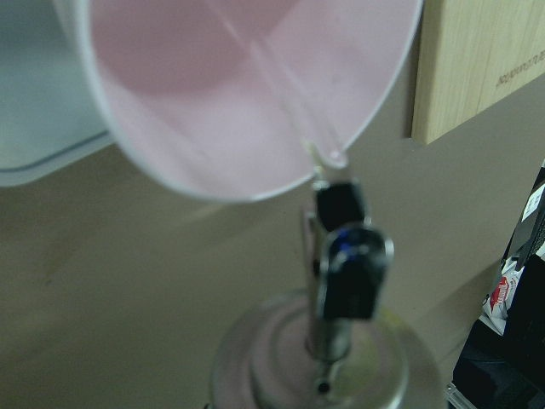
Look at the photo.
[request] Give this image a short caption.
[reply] Clear tube over a pink container
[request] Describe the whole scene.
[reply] A pink, cup-like container with a pale rim sits on a plain brownish-grey surface, with a blurry device with black and metal parts and a clear tube in front of it. A pale, translucent container is at the left and a light wooden piece is at the upper right. Some dark items and a bit of white and red packaging show at the right edge.
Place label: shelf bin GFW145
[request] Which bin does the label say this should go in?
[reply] GFW145
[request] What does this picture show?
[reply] A close, tilted view of a clear tube on a black and metal device reaching over the opening of a pink container.
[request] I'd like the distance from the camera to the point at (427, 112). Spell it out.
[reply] thirty-one centimetres
